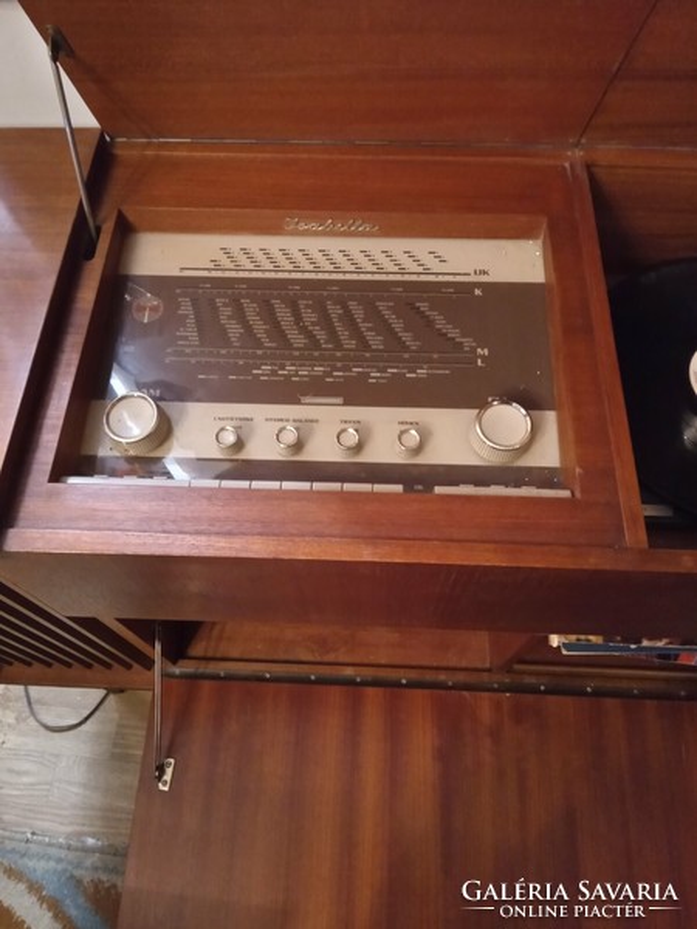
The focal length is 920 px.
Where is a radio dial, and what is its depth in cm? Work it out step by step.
Location: (135, 423)
Edge pixels: (110, 403), (161, 443)
Apparent size = √((161 − 110)² + (443 − 403)²) = 65 px
Physical size ≈ 5.0 cm
Depth = focal length × physical size ÷ apparent size = 920 × 5.0 ÷ 65 = 70.8 cm
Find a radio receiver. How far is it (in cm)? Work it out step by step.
Location: (327, 363)
Edge pixels: (104, 363), (550, 367)
Apparent size = √((550 − 104)² + (367 − 363)²) = 446 px
Physical size ≈ 35.6 cm
Depth = focal length × physical size ÷ apparent size = 920 × 35.6 ÷ 446 = 73.4 cm
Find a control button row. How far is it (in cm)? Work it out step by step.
Location: (155, 428)
Edge pixels: (104, 428), (532, 437)
Apparent size = √((532 − 104)² + (437 − 428)²) = 428 px
Physical size ≈ 32.5 cm
Depth = focal length × physical size ÷ apparent size = 920 × 32.5 ÷ 428 = 69.9 cm
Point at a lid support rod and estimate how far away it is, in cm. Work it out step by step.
Location: (53, 58)
Edge pixels: (51, 27), (95, 245)
Apparent size = √((95 − 51)² + (245 − 27)²) = 222 px
Physical size ≈ 17.1 cm
Depth = focal length × physical size ÷ apparent size = 920 × 17.1 ÷ 222 = 70.9 cm
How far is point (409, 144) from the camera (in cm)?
79.5
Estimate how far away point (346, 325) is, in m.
0.75
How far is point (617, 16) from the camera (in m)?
0.68
